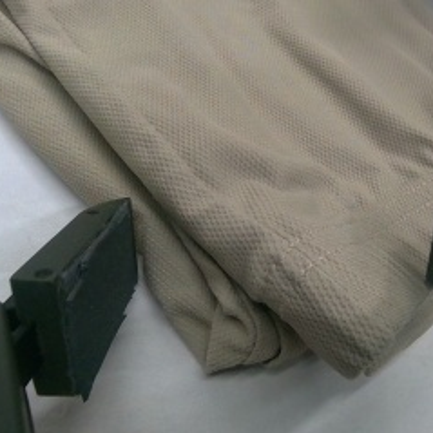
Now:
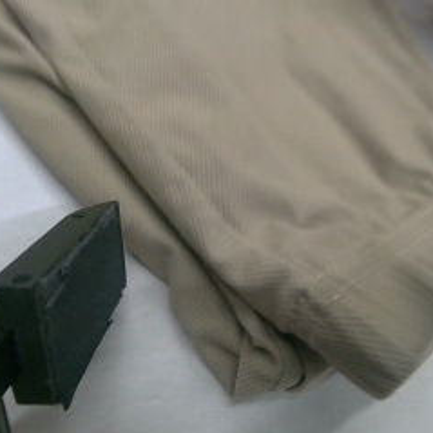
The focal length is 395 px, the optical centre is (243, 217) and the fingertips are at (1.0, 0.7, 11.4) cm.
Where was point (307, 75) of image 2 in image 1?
[294, 39]
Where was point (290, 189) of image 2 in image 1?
[270, 151]
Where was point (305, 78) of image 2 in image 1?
[292, 43]
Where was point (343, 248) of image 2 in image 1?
[323, 217]
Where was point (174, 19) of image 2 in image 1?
out of view
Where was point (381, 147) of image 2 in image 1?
[377, 114]
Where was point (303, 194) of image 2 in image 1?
[284, 157]
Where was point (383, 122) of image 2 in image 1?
[380, 90]
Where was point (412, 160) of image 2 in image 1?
[413, 127]
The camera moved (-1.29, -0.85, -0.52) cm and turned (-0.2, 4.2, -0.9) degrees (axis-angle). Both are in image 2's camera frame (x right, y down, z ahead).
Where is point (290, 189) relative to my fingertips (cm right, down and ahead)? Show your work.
In image 1: (270, 151)
Lens distortion: small
Without the rotation = (270, 151) rotated by (0.2, -4.2, 0.9) degrees = (242, 150)
Shift in x = 242 - 290 = -48 px
Pixels from centre = 242 - 243 = -1 px
Depth = (focal length × move right - pixels from centre × move ahead) / shift = (395 × (-1.29) - (-1) × (-0.52)) / (-48) = (-509.55 - 0.52) / (-48) = -510.07 / (-48) = 10.6 cm
Right of the camera = (x - centre x) × depth / focal length = (290 - 243) × 10.6 / 395 = 1.3 cm
Down from the camera = (y - centre y) × depth / focal length = (189 - 217) × 10.6 / 395 = -0.8 cm
Offset = (right, down, depth) - fingertips = (1.3, -0.8, 10.6) - (1.0, 0.7, 11.4) = (0.3, -1.5, -0.8) cm
Would closing now pinch that exact spot? maybe
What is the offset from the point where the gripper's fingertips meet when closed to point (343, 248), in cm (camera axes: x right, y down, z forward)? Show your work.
In image 1: (323, 217)
Lens distortion: small
Without the rotation = (323, 217) rotated by (0.2, -4.2, 0.9) degrees = (293, 217)
Shift in x = 293 - 343 = -50 px
Pixels from centre = 293 - 243 = 50 px
Depth = (focal length × move right - pixels from centre × move ahead) / shift = (395 × (-1.29) - 50 × (-0.52)) / (-50) = (-509.55 - (-26)) / (-50) = -483.55 / (-50) = 9.7 cm
Right of the camera = (x - centre x) × depth / focal length = (343 - 243) × 9.7 / 395 = 2.5 cm
Down from the camera = (y - centre y) × depth / focal length = (248 - 217) × 9.7 / 395 = 0.8 cm
Offset = (right, down, depth) - fingertips = (2.5, 0.8, 9.7) - (1.0, 0.7, 11.4) = (1.5, 0.1, -1.7) cm
Would closing now pinch that exact spot? yes
